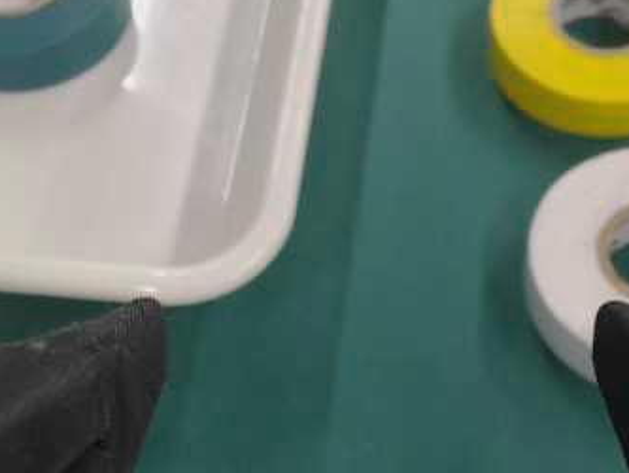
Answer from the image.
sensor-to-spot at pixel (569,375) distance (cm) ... 35
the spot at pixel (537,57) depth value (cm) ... 39
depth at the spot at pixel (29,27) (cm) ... 40
